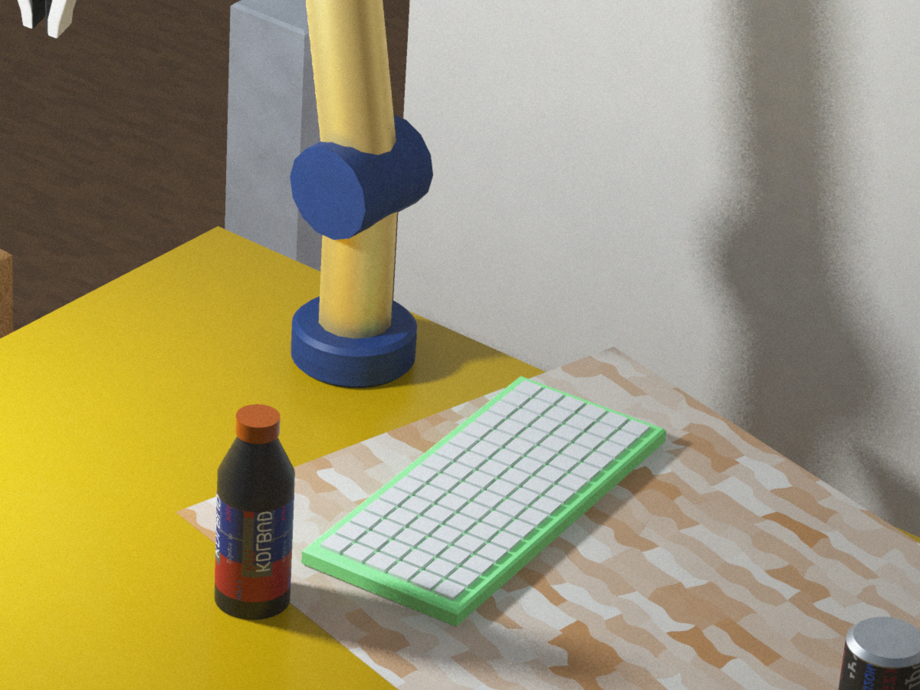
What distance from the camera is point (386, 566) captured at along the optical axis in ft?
7.57

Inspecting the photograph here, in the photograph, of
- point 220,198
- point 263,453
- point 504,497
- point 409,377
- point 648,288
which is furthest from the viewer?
point 220,198

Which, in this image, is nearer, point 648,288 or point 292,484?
point 292,484

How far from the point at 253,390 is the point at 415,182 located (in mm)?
206

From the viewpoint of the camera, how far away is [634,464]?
8.073 feet

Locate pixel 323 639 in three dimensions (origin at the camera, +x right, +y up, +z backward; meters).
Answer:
(-0.094, -0.203, -2.256)

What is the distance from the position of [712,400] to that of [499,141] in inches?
11.63

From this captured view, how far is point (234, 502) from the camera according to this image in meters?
2.23

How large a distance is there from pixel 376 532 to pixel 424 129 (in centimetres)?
67.5

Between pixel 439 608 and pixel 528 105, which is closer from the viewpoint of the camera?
pixel 439 608

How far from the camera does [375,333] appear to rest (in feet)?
8.35

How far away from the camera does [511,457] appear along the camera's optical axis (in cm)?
243.9

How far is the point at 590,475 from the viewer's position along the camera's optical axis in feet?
7.95

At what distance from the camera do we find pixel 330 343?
253.2 centimetres

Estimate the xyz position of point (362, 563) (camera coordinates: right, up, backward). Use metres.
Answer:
(-0.069, -0.154, -2.312)

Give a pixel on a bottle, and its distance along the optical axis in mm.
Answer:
[254,519], 2228 mm

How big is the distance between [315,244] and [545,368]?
0.82 meters

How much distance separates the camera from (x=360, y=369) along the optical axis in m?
2.53
